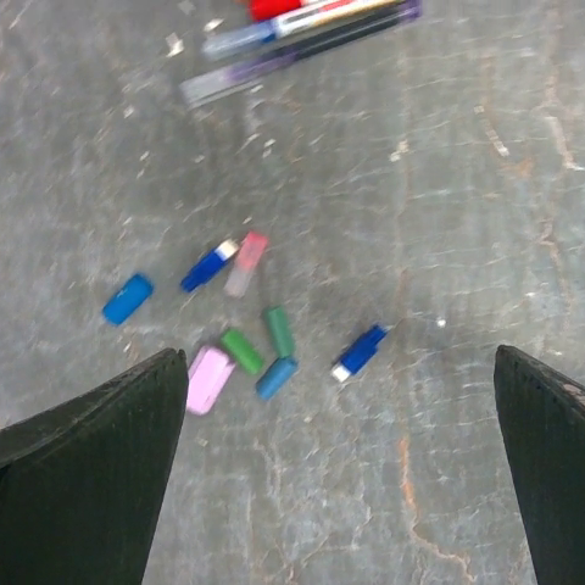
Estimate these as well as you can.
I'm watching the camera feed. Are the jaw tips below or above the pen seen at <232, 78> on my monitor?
In the photo, the jaw tips are below the pen seen at <232, 78>.
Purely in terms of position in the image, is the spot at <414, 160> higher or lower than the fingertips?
In the image, the spot at <414, 160> appears higher than the fingertips.
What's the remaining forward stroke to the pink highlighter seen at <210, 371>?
Approximately 8.8 cm.
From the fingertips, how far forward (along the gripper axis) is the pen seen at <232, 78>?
20.2 cm along the approach axis.
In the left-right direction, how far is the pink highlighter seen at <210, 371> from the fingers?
Roughly 8.0 cm to the left.
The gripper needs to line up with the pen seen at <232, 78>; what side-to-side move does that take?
Looks like 6.1 cm to the left.
